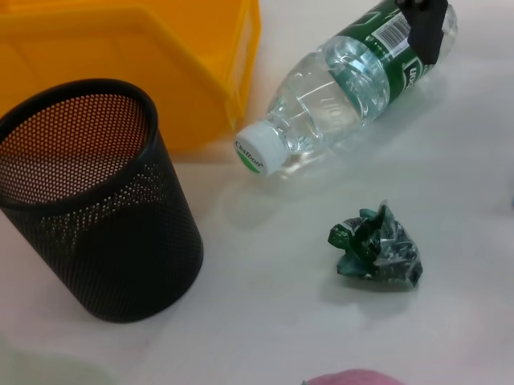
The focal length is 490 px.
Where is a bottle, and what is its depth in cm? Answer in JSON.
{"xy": [345, 83], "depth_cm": 29.7}
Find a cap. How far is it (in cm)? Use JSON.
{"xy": [261, 148], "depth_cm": 28.1}
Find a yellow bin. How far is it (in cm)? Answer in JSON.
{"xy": [188, 51], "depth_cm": 26.9}
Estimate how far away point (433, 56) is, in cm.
31.7
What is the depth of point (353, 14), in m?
0.429
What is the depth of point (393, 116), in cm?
34.0
